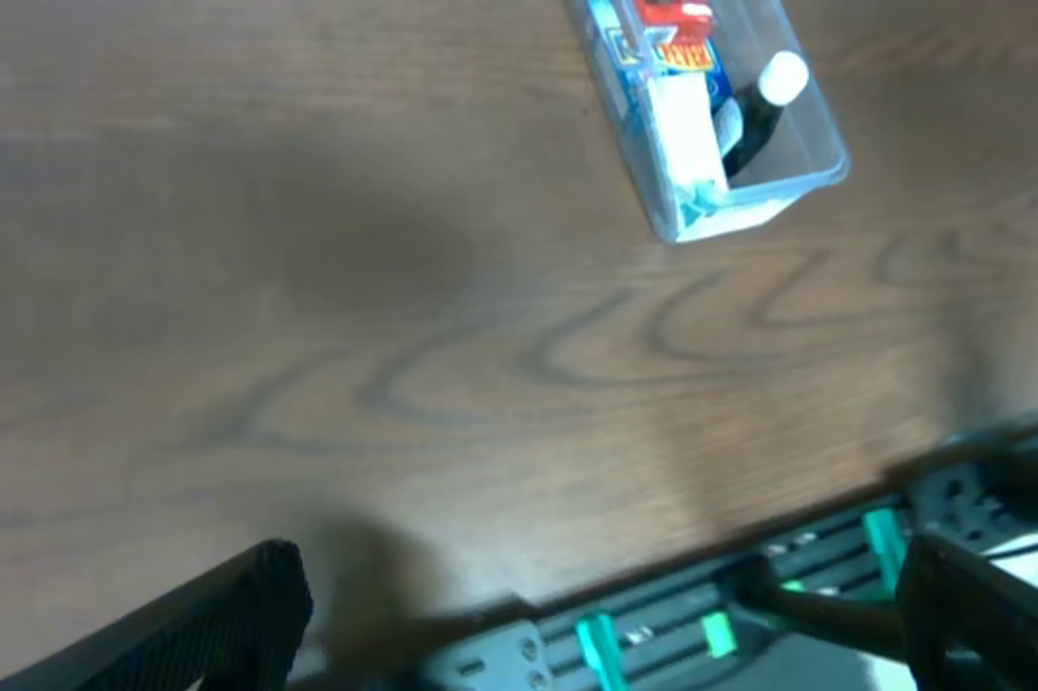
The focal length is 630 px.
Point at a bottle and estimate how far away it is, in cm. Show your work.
Position in the image: (748, 114)
Edge pixels: (720, 148), (803, 65)
Size in pixels = √((803 - 720)² + (148 - 65)²) = 117 px
Real size ≈ 8.4 cm
Depth = focal length × real size / size in pixels = 630 × 8.4 / 117 = 45.2 cm
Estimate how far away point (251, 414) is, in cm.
40.2
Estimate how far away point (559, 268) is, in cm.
48.5
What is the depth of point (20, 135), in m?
0.412
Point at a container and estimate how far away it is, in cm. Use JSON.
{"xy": [765, 189], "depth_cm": 43.7}
